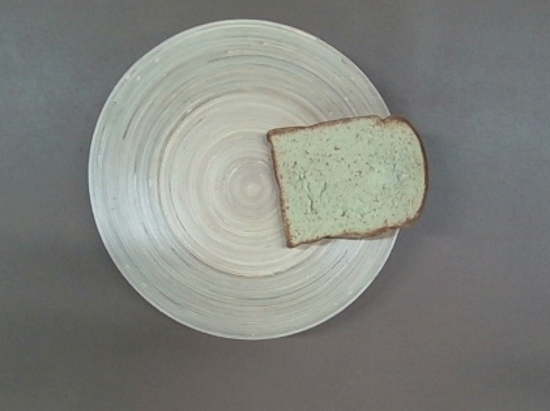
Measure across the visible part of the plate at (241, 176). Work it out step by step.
True span ≈ 30.6 cm
Opposite edges: (230, 21), (250, 339)
Span in the image = √((250 − 230)² + (339 − 21)²) = 319 px
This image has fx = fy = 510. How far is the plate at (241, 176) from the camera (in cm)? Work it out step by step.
Depth = focal length × true span ÷ span in the image = 510 × 30.6 ÷ 319 = 48.9 cm
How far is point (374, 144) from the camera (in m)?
0.459
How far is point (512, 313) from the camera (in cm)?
53.8
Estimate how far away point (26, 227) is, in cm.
52.9
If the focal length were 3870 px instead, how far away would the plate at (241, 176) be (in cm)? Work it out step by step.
Depth = focal length × true span ÷ span in the image = 3870 × 30.6 ÷ 319 = 371.2 cm
